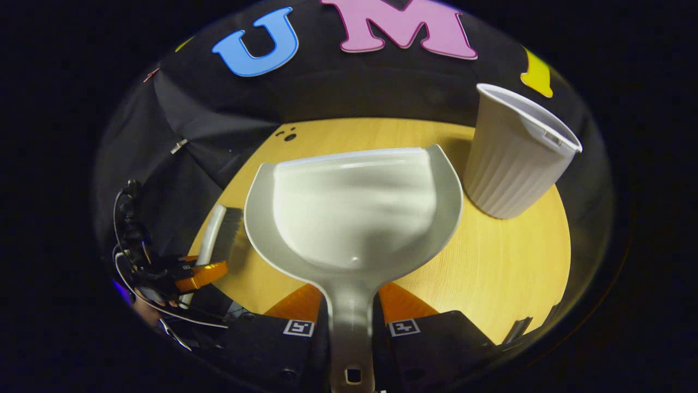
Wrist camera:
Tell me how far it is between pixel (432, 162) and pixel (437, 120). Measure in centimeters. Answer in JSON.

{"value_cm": 42.4}

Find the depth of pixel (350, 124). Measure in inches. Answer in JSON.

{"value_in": 20.3}

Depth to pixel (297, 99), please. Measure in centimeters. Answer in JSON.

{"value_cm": 45.7}

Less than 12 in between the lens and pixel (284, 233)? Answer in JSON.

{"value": true}

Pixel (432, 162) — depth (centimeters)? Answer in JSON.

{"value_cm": 16.8}

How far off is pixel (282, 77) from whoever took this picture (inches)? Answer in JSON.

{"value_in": 13.9}

